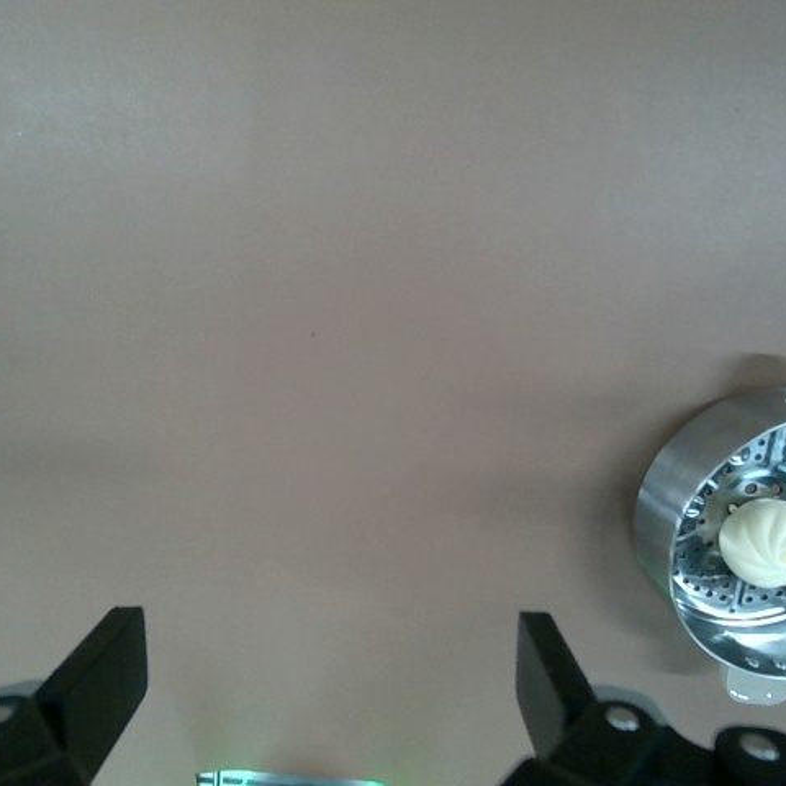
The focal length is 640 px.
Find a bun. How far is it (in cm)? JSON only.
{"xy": [767, 537], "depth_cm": 54.1}
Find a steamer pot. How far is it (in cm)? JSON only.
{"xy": [668, 528], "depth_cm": 51.0}
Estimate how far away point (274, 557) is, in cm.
59.0
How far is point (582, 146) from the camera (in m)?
0.50
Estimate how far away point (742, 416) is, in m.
0.51
